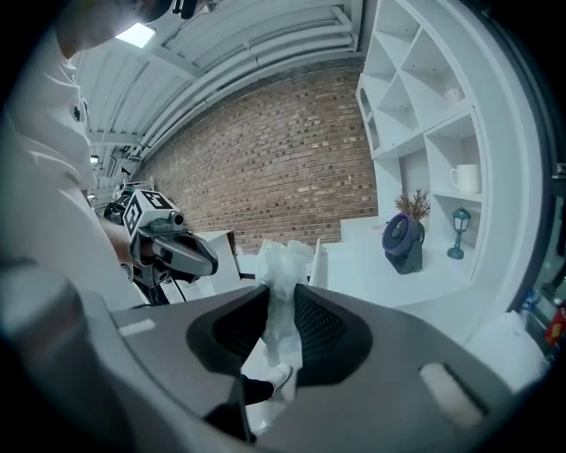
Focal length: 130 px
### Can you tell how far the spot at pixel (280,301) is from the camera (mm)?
About 102 mm.

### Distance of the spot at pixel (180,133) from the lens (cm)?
About 165.5 cm.

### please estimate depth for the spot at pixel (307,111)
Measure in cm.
About 114.6 cm.

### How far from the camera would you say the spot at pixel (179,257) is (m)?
About 0.157 m.

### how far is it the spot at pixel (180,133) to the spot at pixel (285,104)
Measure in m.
About 1.803 m.

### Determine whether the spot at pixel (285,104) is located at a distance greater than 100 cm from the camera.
Yep.

